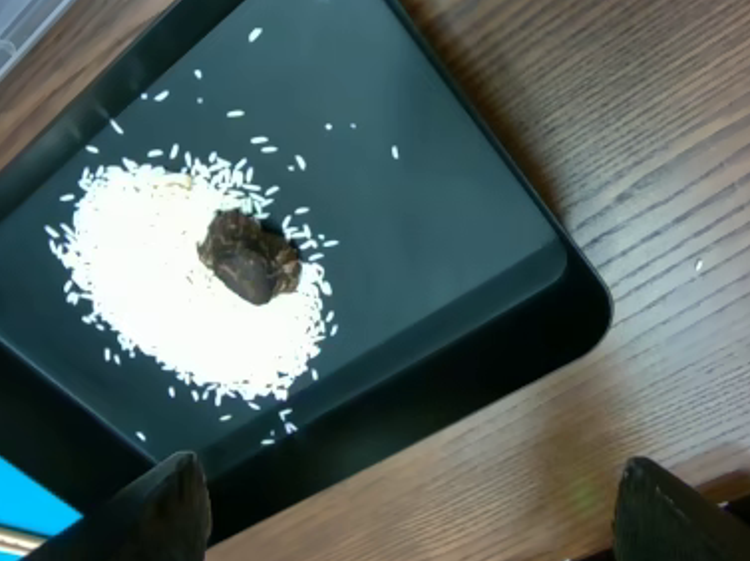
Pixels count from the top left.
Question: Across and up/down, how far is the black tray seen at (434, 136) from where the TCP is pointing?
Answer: right 0.9 cm; up 0.8 cm

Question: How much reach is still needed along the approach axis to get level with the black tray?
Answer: around 17.6 cm

